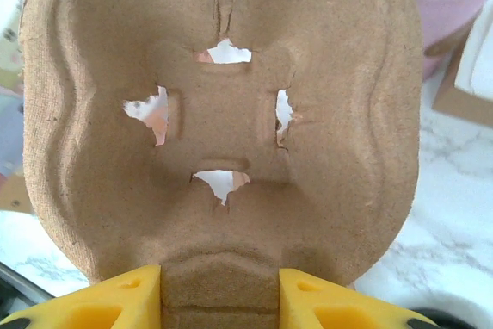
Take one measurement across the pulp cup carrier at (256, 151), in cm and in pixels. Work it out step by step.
Physical size ≈ 10.2 cm
Edges: (24, 151), (418, 151)
Apparent size = 418 - 24 = 394 px
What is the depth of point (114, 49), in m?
0.102
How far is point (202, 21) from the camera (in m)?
0.111
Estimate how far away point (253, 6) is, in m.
0.107
